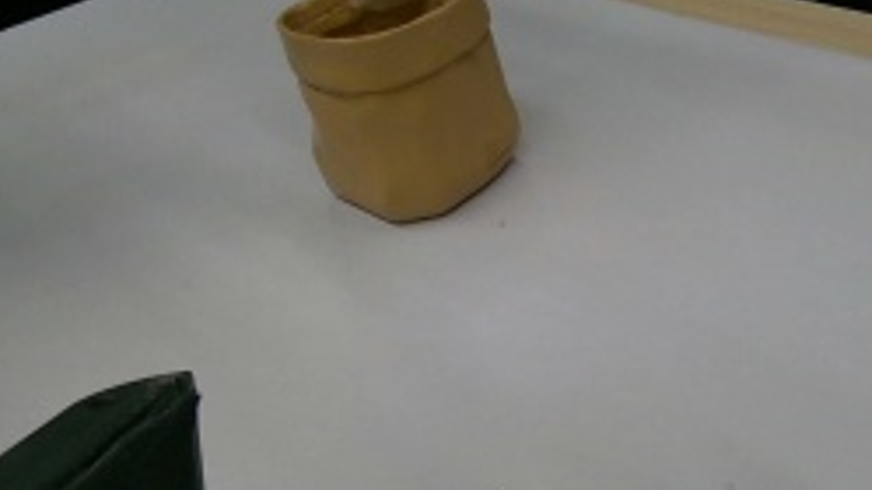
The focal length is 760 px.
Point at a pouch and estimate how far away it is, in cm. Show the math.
Pixel: (400, 85)
Edge pixels: (312, 120), (497, 67)
Apparent size = √((497 − 312)² + (120 − 67)²) = 192 px
Actual size ≈ 7.3 cm
Depth = focal length × actual size / apparent size = 760 × 7.3 / 192 = 28.9 cm
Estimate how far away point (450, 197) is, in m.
0.302
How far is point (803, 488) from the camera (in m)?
0.196
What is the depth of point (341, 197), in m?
0.316
